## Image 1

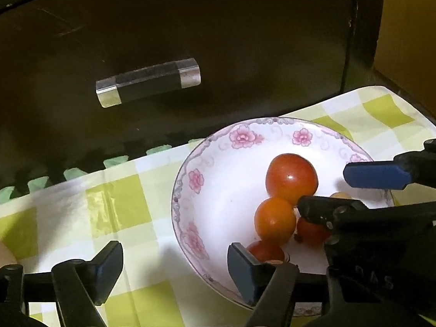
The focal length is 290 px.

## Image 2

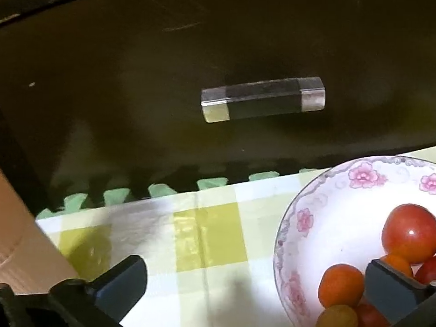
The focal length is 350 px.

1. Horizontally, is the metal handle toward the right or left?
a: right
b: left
a
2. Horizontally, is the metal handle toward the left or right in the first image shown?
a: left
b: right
a
